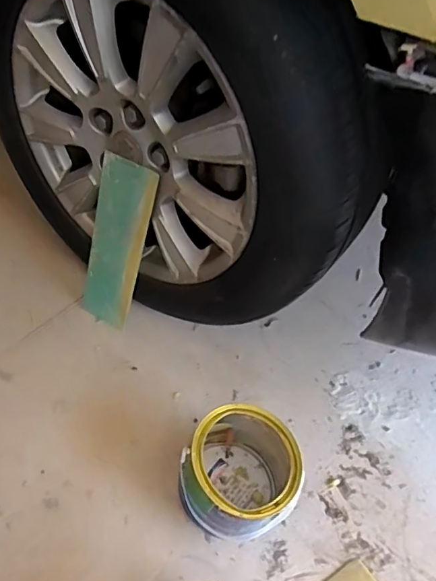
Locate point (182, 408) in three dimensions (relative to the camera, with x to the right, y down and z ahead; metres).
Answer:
(-0.072, 0.212, 0.846)

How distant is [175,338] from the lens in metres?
0.92

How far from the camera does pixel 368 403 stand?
92.5 centimetres

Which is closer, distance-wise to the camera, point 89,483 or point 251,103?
point 251,103

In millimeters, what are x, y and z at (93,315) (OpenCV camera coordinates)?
(-254, 52, 924)

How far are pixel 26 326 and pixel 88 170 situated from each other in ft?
1.04

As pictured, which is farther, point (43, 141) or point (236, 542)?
point (43, 141)

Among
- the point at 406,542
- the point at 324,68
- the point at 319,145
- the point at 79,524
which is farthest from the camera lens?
the point at 406,542

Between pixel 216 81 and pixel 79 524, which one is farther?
pixel 79 524

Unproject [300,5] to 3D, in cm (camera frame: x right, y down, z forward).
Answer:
(7.0, -26.9, 50.1)

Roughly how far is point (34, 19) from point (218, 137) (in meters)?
0.33

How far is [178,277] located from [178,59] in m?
0.35

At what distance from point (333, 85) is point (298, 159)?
8.6cm

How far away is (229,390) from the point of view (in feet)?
2.92

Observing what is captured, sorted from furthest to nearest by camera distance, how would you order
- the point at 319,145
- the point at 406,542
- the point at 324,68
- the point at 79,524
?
the point at 406,542 > the point at 79,524 > the point at 319,145 > the point at 324,68

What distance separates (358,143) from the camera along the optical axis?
1.840 feet

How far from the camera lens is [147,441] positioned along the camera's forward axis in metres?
0.80

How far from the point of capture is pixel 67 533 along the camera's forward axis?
0.69 metres

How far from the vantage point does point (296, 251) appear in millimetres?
652

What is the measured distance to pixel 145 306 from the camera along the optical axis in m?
0.92

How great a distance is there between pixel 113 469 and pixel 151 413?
0.12 metres

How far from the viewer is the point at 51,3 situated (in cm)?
65.1

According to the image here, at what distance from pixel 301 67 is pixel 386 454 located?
2.117ft
